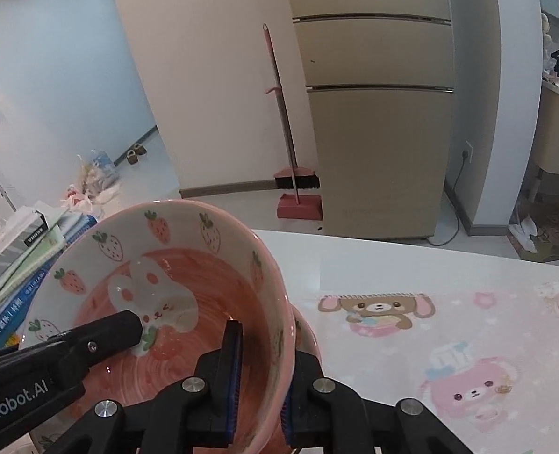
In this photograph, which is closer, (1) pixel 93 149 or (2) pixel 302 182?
(2) pixel 302 182

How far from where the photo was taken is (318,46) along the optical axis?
769mm

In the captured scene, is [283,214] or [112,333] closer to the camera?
[112,333]

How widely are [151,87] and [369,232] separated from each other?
1374 millimetres

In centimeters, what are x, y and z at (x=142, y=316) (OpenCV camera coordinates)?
(-7.5, 4.8, 13.9)

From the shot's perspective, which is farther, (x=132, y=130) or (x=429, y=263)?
(x=132, y=130)

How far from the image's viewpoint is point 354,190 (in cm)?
109.3

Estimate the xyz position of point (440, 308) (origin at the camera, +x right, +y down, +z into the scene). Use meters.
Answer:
(0.135, 0.064, 0.204)

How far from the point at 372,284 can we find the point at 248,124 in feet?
4.50

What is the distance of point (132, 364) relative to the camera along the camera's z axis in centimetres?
12.8

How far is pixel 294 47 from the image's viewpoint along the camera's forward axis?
1.01 m

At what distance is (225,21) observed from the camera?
1.10 meters

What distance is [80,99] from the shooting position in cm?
207.1

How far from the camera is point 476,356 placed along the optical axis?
0.17 metres

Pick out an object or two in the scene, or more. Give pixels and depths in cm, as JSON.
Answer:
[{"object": "pink cartoon tablecloth", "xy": [466, 361], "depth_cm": 16.4}, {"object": "beige fridge", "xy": [377, 118], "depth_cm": 88.6}, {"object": "bowl", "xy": [181, 286], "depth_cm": 13.6}]

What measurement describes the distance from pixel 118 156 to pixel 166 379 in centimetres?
318.6

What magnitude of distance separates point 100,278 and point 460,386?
0.24 meters

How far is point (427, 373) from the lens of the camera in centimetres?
16.5
